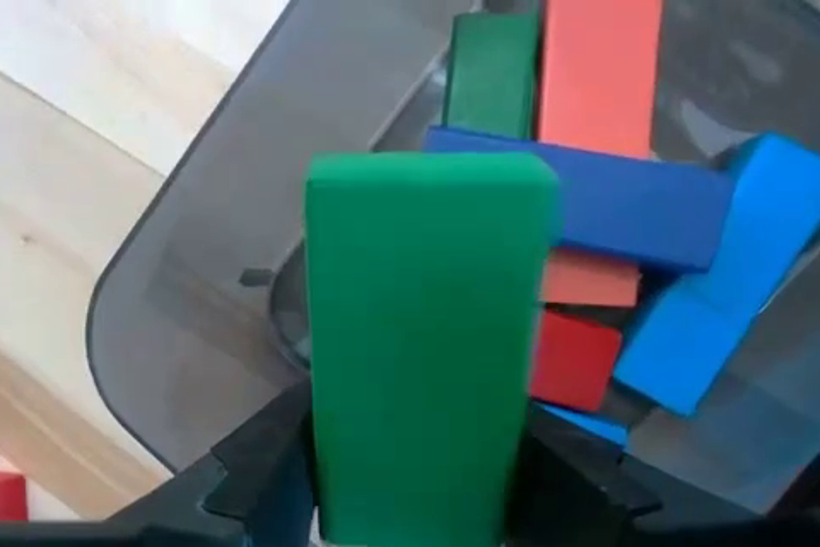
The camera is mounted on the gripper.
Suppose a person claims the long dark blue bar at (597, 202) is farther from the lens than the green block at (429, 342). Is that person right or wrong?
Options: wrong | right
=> right
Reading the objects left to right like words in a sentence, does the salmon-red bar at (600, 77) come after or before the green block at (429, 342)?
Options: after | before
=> after
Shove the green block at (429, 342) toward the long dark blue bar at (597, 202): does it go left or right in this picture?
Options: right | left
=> right
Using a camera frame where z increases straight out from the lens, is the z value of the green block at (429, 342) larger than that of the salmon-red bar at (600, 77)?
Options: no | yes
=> no
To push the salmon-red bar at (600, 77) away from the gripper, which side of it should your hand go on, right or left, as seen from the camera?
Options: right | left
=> left
